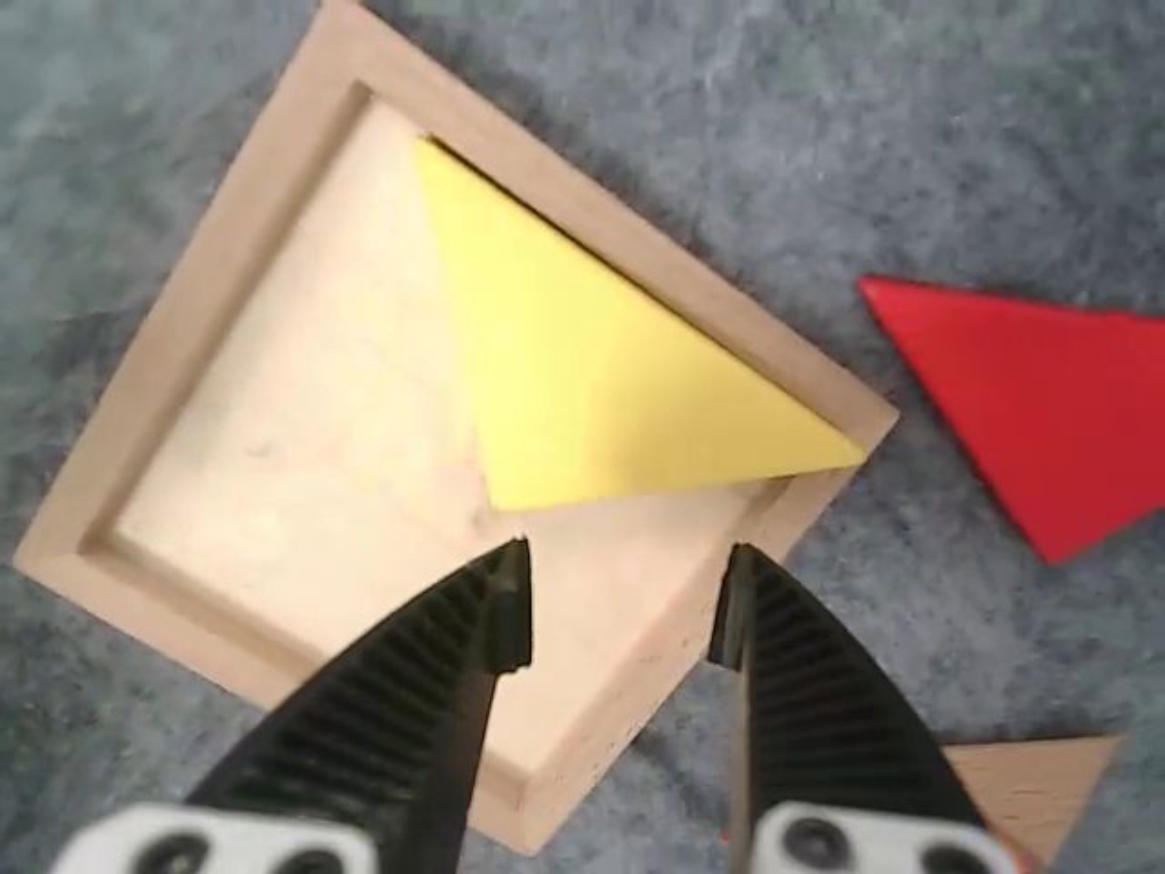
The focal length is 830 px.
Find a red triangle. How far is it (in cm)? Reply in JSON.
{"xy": [1038, 410], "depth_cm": 15.7}
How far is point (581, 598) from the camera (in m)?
0.170
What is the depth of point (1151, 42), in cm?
14.5
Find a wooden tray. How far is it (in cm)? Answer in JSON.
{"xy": [219, 274], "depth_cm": 15.4}
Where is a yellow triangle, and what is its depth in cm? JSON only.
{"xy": [585, 381], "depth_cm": 15.5}
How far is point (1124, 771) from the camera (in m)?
0.181
